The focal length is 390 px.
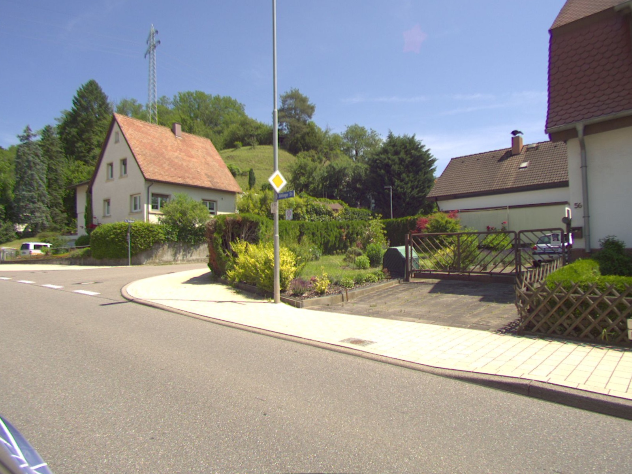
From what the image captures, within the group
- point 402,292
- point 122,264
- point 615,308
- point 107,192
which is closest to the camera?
point 615,308

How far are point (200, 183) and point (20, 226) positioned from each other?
29691 millimetres

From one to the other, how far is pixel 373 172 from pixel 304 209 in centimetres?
1211

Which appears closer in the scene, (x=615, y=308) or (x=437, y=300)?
(x=615, y=308)

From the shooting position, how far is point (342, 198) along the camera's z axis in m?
46.0

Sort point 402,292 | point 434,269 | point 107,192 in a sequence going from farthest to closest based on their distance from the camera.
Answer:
1. point 107,192
2. point 434,269
3. point 402,292

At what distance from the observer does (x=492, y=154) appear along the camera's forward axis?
3119cm

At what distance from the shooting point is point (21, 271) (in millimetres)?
23556

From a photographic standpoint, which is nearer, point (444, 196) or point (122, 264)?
point (122, 264)

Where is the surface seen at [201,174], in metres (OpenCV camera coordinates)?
(-9.48, -5.05, 32.72)

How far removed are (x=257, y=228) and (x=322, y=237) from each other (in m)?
10.3

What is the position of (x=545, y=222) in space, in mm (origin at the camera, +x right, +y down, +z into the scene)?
(13010, -823, 22246)

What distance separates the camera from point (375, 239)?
2205 cm

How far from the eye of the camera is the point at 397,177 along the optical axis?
136ft

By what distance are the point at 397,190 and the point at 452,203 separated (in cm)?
1195

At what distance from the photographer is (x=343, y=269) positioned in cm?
1493

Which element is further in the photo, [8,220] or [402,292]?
[8,220]

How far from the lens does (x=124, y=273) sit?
20854 millimetres

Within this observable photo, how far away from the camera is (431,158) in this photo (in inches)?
1691

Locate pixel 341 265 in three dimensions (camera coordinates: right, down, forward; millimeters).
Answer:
(1091, 1170, 16688)

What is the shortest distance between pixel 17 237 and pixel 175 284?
4667 cm

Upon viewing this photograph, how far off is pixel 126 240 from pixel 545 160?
92.7 ft

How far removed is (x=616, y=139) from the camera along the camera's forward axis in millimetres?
8667
